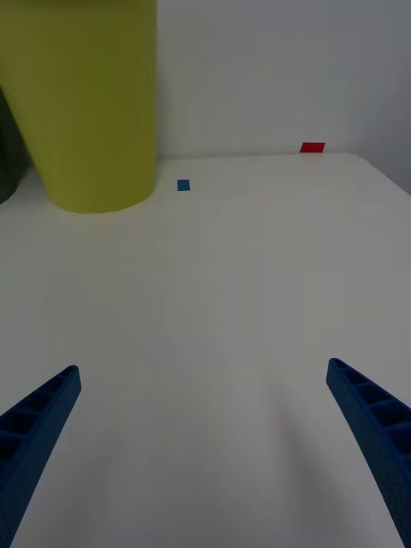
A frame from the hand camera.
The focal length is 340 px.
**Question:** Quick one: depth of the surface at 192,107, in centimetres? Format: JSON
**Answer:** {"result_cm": 53.5}

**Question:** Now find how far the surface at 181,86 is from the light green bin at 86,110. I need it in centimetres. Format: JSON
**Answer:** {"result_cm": 20.9}

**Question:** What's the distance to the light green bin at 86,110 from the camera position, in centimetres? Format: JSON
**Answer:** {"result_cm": 36.1}

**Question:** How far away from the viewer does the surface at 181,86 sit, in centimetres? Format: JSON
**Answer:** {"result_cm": 51.1}

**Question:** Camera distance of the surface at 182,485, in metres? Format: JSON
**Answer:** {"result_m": 0.197}

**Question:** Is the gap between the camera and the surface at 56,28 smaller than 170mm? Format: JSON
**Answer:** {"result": false}

